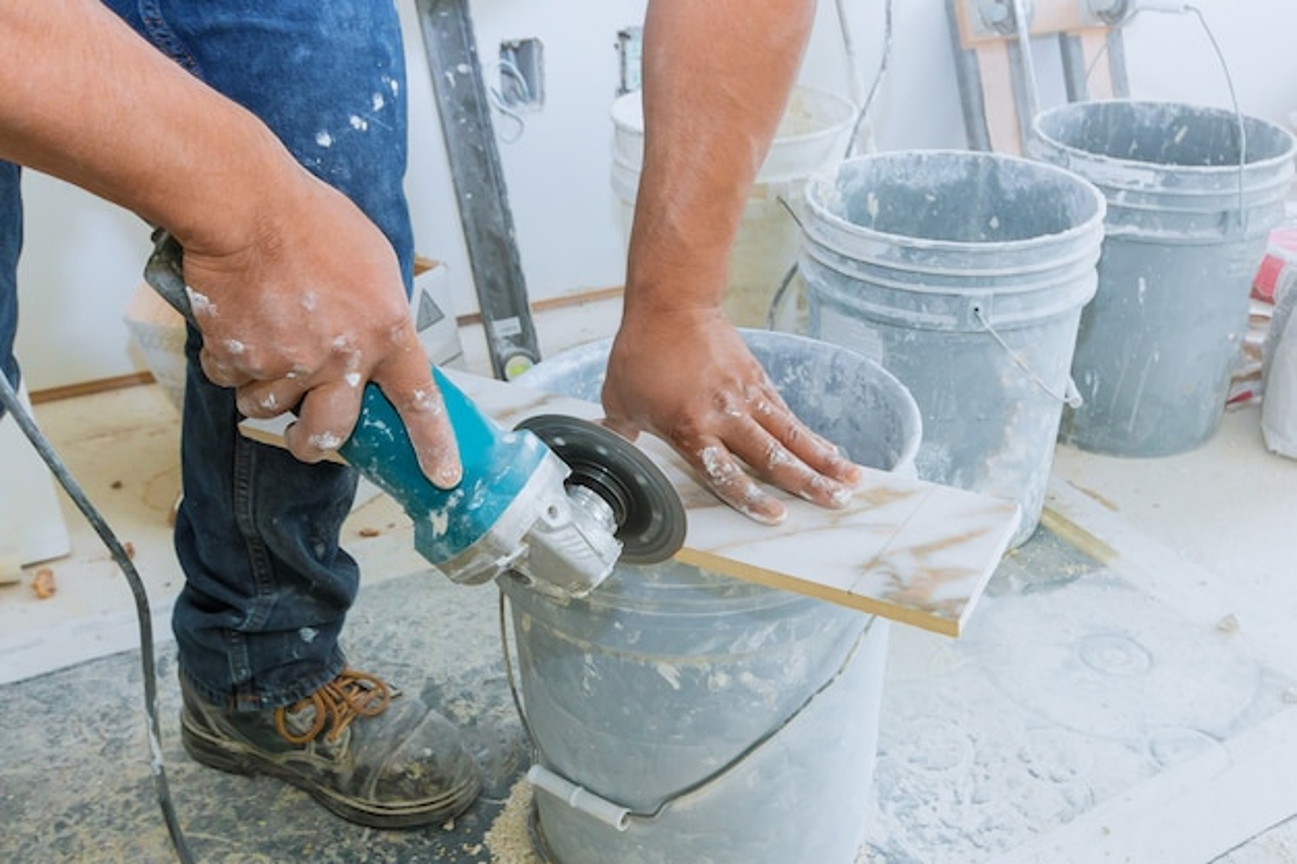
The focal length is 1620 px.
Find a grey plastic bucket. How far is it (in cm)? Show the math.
Location: (960, 301)
Edge pixels: (898, 152), (1039, 521)
Span in pixels = √((1039 - 898)² + (521 - 152)²) = 395 px
Actual span ≈ 38.0 cm
Distance = focal length · actual span / span in pixels = 1620 · 38.0 / 395 = 155.8 cm
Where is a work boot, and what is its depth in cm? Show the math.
Location: (344, 751)
Edge pixels: (181, 720), (479, 778)
Span in pixels = √((479 - 181)² + (778 - 720)²) = 304 px
Actual span ≈ 25.0 cm
Distance = focal length · actual span / span in pixels = 1620 · 25.0 / 304 = 133.2 cm
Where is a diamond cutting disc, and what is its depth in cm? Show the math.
Location: (618, 483)
Edge pixels: (552, 415), (678, 548)
Span in pixels = √((678 - 552)² + (548 - 415)²) = 183 px
Actual span ≈ 11.3 cm
Distance = focal length · actual span / span in pixels = 1620 · 11.3 / 183 = 100.0 cm
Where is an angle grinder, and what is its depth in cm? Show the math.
Location: (506, 483)
Edge pixels: (146, 280), (664, 558)
Span in pixels = √((664 - 146)² + (558 - 280)²) = 588 px
Actual span ≈ 34.7 cm
Distance = focal length · actual span / span in pixels = 1620 · 34.7 / 588 = 95.6 cm
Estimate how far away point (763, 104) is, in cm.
107.7
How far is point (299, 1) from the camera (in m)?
1.06
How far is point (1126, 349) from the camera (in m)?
1.82
